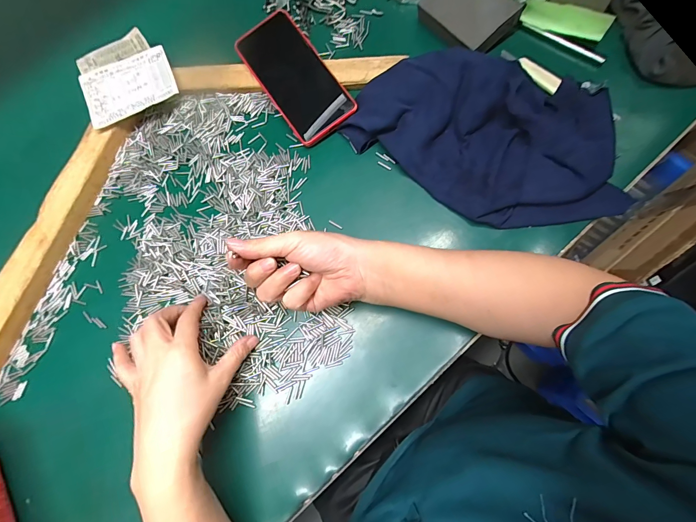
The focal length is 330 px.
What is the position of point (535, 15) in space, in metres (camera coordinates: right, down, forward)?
(0.222, -0.290, 0.396)

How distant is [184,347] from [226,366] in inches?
1.64

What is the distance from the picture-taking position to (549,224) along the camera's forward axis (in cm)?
33.4

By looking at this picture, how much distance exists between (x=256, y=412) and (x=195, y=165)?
29.1 cm

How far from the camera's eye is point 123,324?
1.191 ft

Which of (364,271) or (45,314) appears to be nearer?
(364,271)

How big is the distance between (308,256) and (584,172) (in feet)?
0.935

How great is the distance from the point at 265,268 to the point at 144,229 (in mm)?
205

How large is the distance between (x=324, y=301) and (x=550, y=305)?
185 millimetres

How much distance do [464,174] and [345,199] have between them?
130 millimetres

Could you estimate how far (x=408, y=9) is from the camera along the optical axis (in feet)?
1.405

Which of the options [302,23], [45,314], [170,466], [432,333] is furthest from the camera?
[302,23]

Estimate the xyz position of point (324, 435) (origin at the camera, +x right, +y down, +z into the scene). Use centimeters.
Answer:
(-2.2, 16.5, 31.7)

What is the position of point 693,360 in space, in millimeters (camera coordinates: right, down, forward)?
(187, 54, 181)

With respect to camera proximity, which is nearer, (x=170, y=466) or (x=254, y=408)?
(x=170, y=466)

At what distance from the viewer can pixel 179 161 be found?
409 mm

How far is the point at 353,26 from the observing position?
0.428 metres

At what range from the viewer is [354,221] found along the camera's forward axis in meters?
0.368

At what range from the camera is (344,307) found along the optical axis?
343mm

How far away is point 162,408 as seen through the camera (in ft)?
0.882

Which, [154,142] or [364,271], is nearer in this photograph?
[364,271]

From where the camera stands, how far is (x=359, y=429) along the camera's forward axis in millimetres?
315

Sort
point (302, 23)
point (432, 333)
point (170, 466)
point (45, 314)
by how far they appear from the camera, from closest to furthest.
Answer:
point (170, 466) → point (432, 333) → point (45, 314) → point (302, 23)
